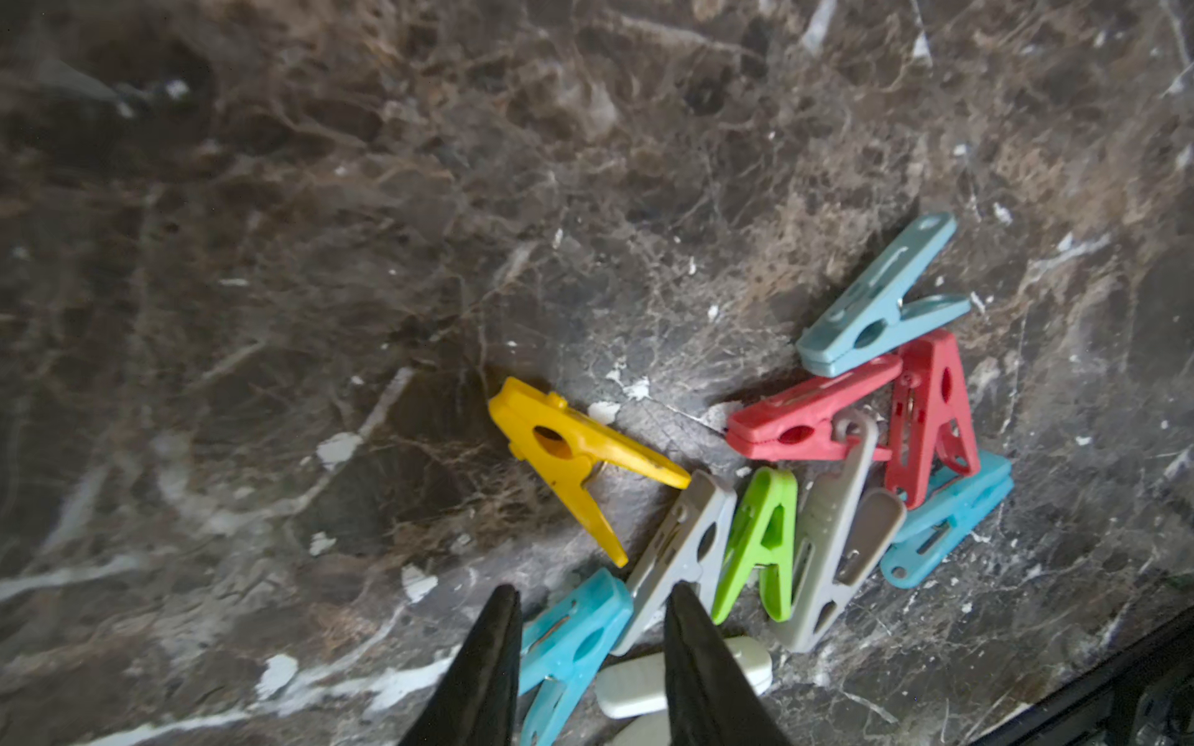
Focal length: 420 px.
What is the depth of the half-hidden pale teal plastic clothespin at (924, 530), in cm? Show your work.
Real span: about 5.7 cm
Edge pixels: (882, 573), (998, 455)
Span in pixels = sqrt((998 - 882)^2 + (573 - 455)^2) = 165 px
Distance from the camera = focal length * real span / span in pixels = 420 * 5.7 / 165 = 14.5 cm
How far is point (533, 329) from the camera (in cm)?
10.3
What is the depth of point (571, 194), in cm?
9.8
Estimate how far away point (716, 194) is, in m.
0.108
